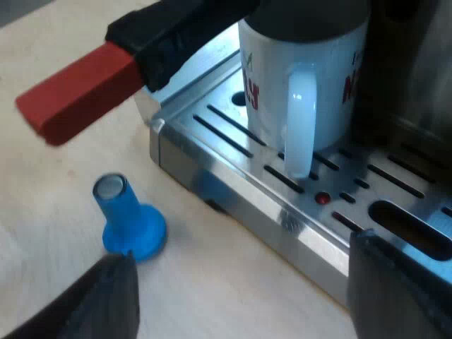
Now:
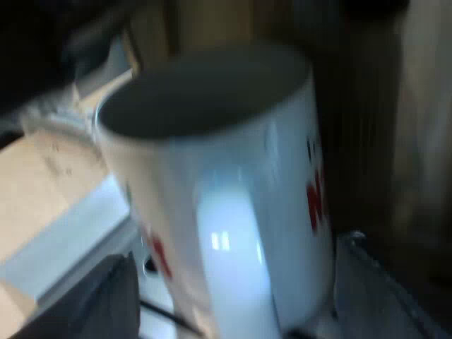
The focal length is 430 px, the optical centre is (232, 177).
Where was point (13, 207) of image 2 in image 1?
hidden
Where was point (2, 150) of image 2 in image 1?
out of view
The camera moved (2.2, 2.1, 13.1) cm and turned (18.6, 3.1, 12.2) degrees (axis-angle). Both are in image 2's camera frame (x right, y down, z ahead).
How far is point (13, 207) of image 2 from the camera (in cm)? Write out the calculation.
Match in image 1: hidden, so can't triangulate
Depth by eye ≈ 40.1 cm
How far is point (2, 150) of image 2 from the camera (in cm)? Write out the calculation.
Match in image 1: out of view, so can't triangulate
Depth by eye ≈ 51.4 cm
